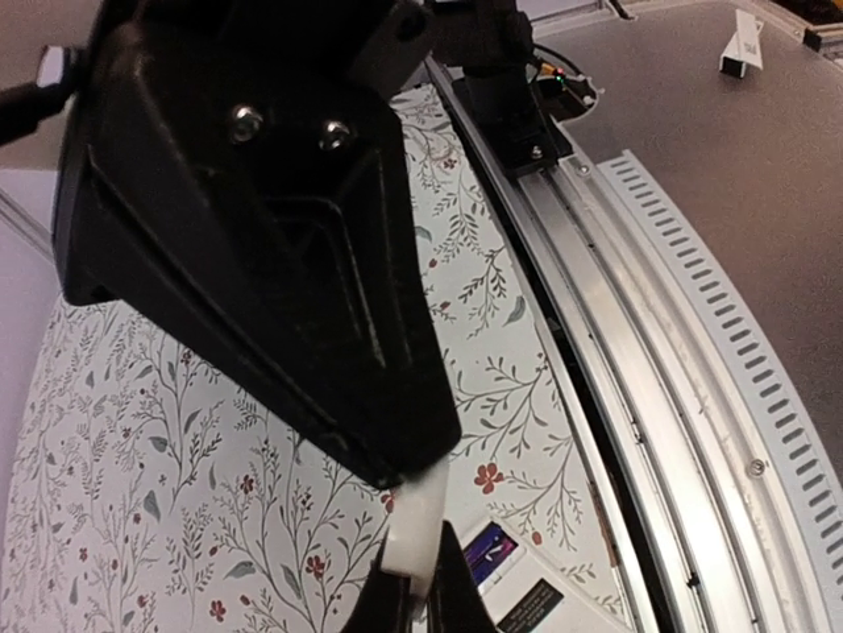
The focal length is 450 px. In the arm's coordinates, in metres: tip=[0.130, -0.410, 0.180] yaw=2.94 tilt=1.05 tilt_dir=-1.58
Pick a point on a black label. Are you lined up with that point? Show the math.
Black label: pixel (540, 600)
Going straight down, the gripper lands at: (510, 555)
Offset right in the image ≈ 0.016 m
Offset up in the image ≈ -0.027 m
Image right, in the arm's axes = (cos(yaw), sin(yaw)) = (cos(2.94), sin(2.94)) = (-0.980, 0.200)
Image up, in the arm's axes = (-sin(yaw), cos(yaw)) = (-0.200, -0.980)
Move = offset right × image right + offset up × image up = 0.016 × (-0.980, 0.200) + (-0.027) × (-0.200, -0.980) = (-0.010, 0.030) m
Target = tip + move = (0.130, -0.410) + (-0.010, 0.030) = (0.120, -0.380) m
Length of the move = √((-0.010)² + 0.030²) = 0.032 m
Lined up (within 0.02 m)? 0.032 ≥ 0.02, so no
